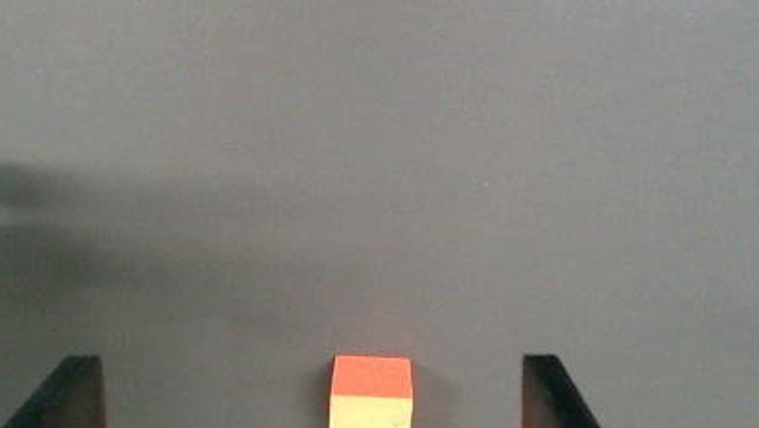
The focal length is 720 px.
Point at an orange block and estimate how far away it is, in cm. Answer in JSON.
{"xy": [371, 414], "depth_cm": 52.1}
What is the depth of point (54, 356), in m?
0.59
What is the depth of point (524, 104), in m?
0.54
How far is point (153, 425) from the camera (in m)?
0.60
